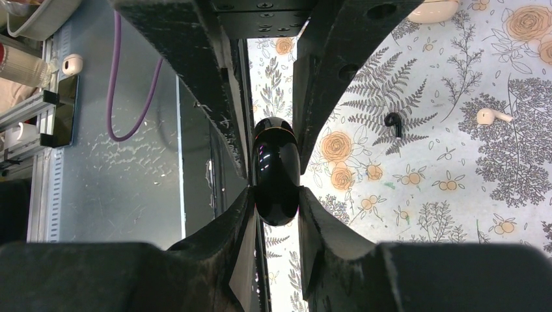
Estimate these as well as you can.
Question for the scene: gripper goes 90 millimetres ahead in its facing direction — is the black earbud at (392,120) still beyond it?
Answer:
Yes
How deep is the cream earbud at (487,114) relative to the fingertips, in the gripper's pointing direction?
Answer:
136 millimetres
What left-right shift would put the TCP in line with the cream earbud at (487,114)?
Answer:
Right 213 millimetres
Please report the left/right offset of the black earbud at (392,120) from the gripper.
Answer:
Right 133 millimetres
